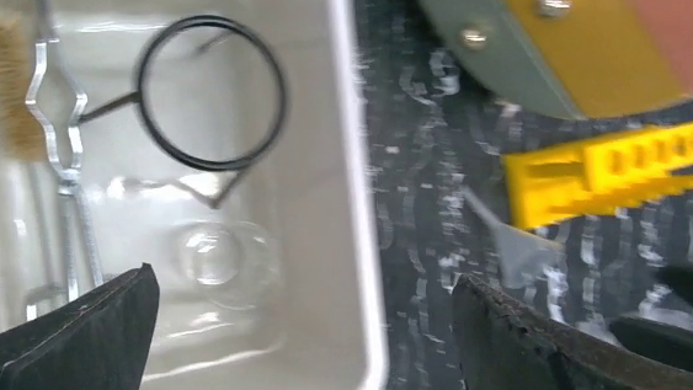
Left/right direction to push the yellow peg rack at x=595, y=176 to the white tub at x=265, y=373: left.
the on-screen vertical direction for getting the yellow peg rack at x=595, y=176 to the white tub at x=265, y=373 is down
